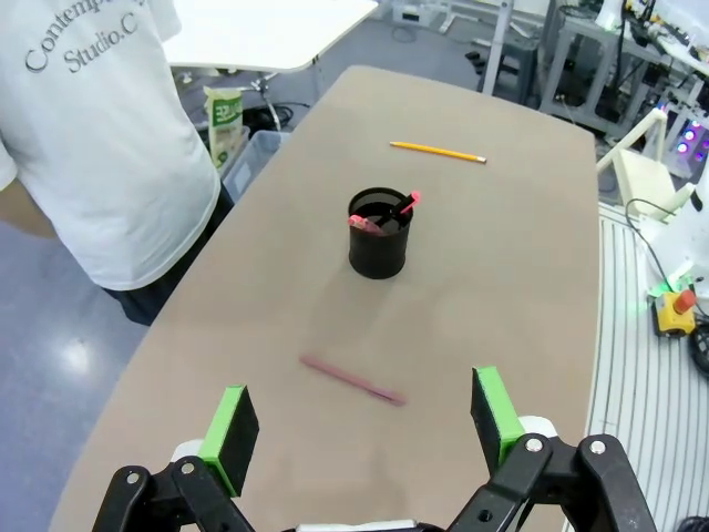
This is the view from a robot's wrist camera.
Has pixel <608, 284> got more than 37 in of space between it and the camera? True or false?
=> false
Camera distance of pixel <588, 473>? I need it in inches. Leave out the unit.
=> 3.2
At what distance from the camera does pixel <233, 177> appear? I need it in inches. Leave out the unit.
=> 70.6
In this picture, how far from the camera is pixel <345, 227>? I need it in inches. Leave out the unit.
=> 24.2
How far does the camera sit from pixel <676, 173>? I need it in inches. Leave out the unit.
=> 78.5
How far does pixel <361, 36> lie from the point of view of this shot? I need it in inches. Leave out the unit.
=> 116.2
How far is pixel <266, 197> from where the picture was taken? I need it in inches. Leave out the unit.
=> 25.5
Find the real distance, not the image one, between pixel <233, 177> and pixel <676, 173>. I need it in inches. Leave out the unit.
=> 106.3
